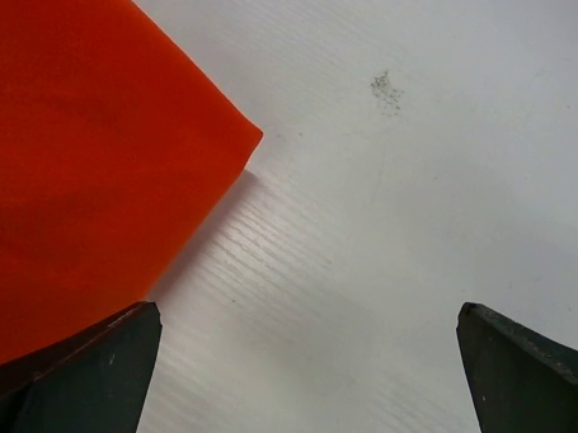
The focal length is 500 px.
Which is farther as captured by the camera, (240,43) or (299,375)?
(240,43)

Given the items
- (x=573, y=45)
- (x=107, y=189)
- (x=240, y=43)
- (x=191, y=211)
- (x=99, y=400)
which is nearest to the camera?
(x=99, y=400)

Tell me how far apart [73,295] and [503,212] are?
0.596 ft

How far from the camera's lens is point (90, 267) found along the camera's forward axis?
6.38 inches

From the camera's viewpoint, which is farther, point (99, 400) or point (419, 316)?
point (419, 316)

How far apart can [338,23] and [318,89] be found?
0.038m

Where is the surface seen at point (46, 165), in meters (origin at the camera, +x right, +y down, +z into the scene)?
(-0.073, -0.015, 0.153)

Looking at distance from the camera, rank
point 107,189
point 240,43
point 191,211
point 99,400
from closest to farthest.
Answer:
point 99,400, point 107,189, point 191,211, point 240,43

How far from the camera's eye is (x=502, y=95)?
24.5 cm

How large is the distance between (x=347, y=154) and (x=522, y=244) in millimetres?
89

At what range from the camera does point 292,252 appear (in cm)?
20.9

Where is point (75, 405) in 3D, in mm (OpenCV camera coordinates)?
(-42, 38, 98)

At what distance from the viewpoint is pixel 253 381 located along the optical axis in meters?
0.191

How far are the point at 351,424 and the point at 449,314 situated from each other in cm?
6.2

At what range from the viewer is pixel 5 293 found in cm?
14.9

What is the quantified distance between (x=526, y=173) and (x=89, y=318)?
198 mm

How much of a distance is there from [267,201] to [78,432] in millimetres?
130

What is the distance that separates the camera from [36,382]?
0.086m

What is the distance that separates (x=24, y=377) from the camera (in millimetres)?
89

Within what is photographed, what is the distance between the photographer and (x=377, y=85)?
0.780ft

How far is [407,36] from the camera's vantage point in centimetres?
24.8

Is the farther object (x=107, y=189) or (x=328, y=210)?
(x=328, y=210)

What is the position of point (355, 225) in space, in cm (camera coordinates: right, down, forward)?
(2.9, 0.4, 21.5)
